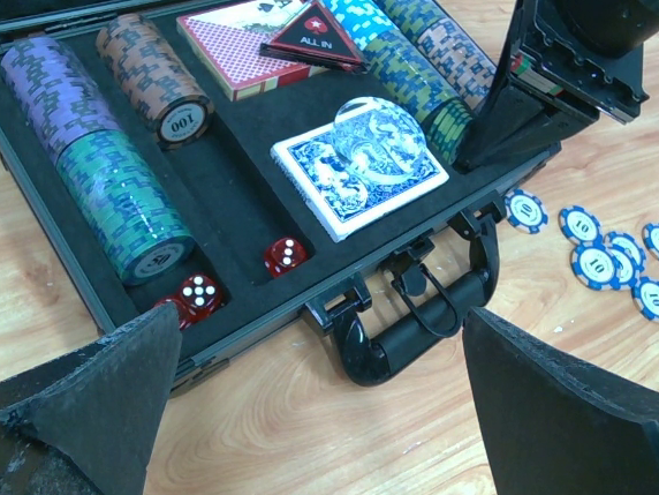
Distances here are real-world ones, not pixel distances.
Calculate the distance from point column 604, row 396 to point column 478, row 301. 0.244 m or so.
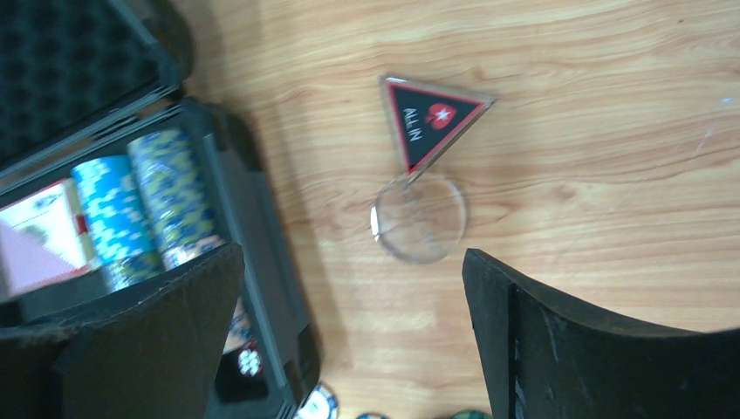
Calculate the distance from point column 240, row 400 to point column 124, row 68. 0.218 m or so.
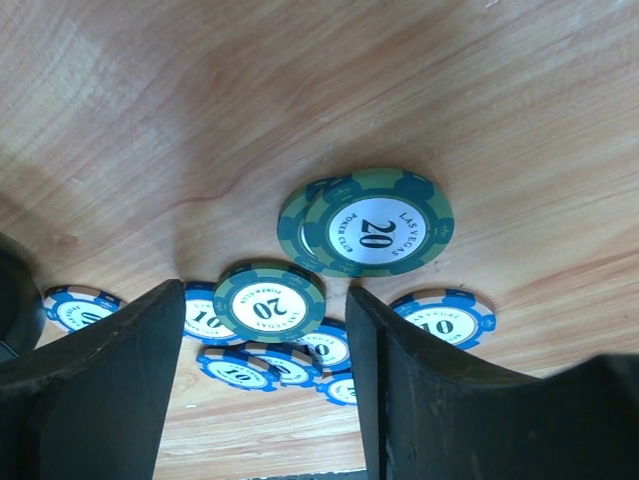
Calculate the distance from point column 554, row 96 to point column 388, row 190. 0.040 m or so.
